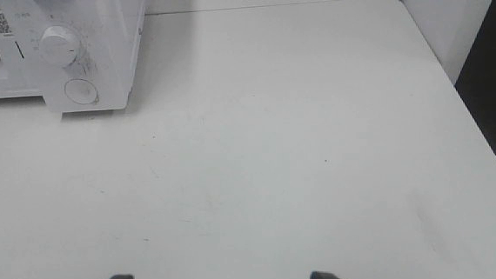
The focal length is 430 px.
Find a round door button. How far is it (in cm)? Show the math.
Position in the image: (60, 43)
Edge pixels: (50, 64), (68, 28)
Apparent size = √((68 − 50)² + (64 − 28)²) = 40 px
Real size ≈ 4.1 cm
Distance from the camera = focal length × real size / apparent size = 430 × 4.1 / 40 = 44.1 cm
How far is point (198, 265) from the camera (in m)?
0.402
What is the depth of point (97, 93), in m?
0.503
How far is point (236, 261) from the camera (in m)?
0.402
